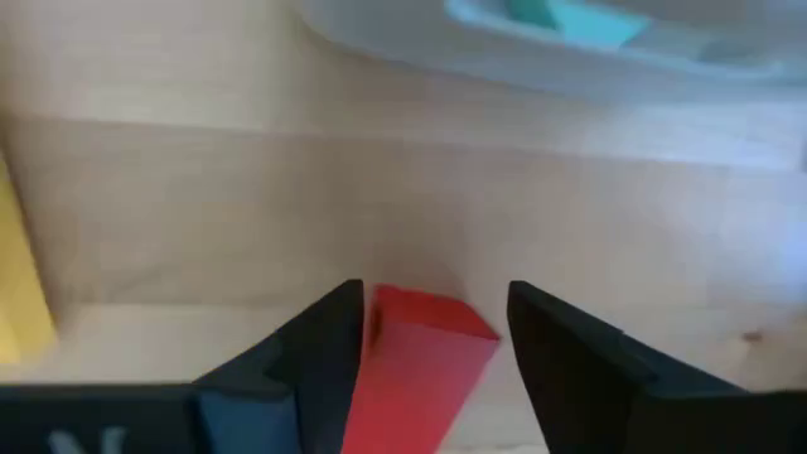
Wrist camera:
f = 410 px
What is the two-direction offset between the gripper axis and the red block @ 423,366 in millimetres?
Answer:
left: 5 mm, then down: 13 mm
Give the lateral move that would center the gripper on the yellow block @ 23,296.
1. left: 109 mm 2. right: 109 mm
Answer:
1.
what depth is the yellow block @ 23,296 at
1. 105 mm 2. 29 mm 3. 55 mm
Answer:
1.
